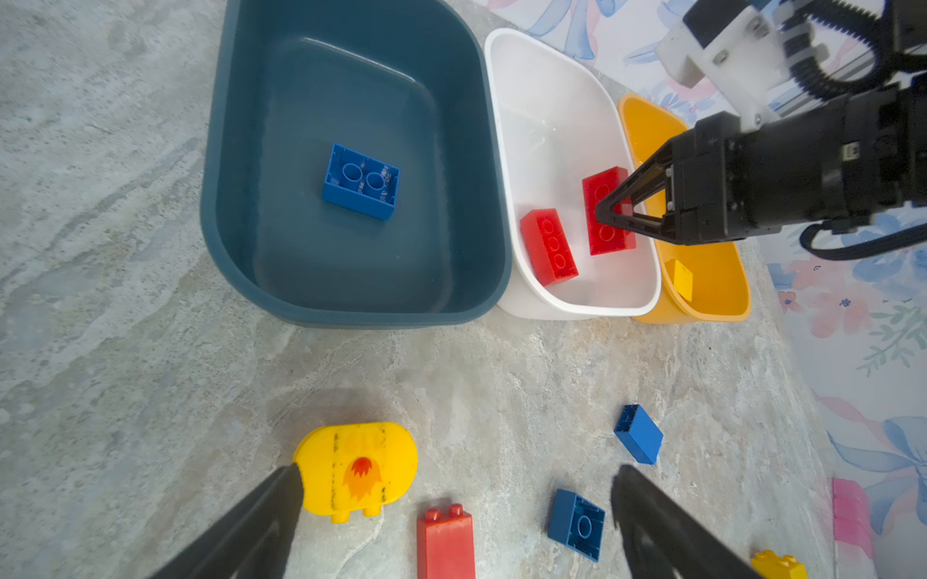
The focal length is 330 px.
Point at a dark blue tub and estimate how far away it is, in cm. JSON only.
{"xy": [358, 75], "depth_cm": 27.1}
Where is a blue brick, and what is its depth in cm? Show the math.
Location: (577, 519)
Edges: (553, 510), (601, 536)
Span in pixels = sqrt((601 - 553)**2 + (536 - 510)**2) = 55 px
Actual span ~ 3.9 cm
Distance = focal length * actual span / span in pixels = 330 * 3.9 / 55 = 23.4 cm
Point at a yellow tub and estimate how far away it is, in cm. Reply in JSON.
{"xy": [722, 302], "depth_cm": 37.2}
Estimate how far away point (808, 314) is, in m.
0.581
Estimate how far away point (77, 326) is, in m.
0.159
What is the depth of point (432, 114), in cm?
29.5
